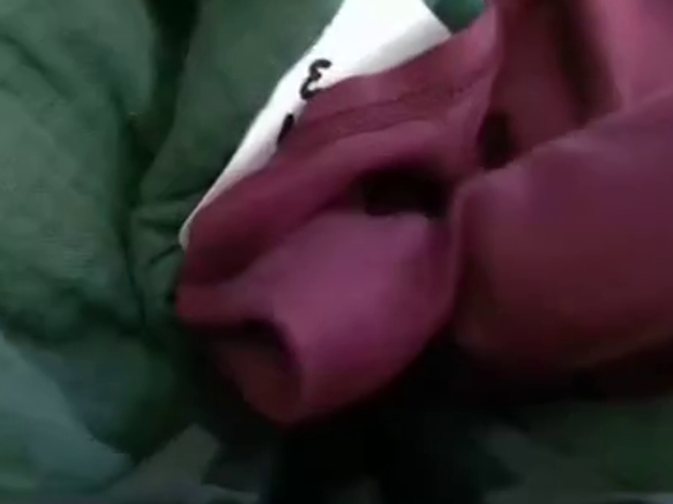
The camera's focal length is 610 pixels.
Toward the cloth at (92,47): must the maroon garment at (567,192) shift left or right in the frame?
Answer:
left
Toward the maroon garment at (567,192), does the cloth at (92,47) need to move up or down in the image?
Answer:
down
Seen in the photo, is the cloth at (92,47) positioned left or right of the white tag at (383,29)?
Answer:
left
Tell me if the white tag is up or down from the maroon garment at (567,192) in this photo.
Answer:
up
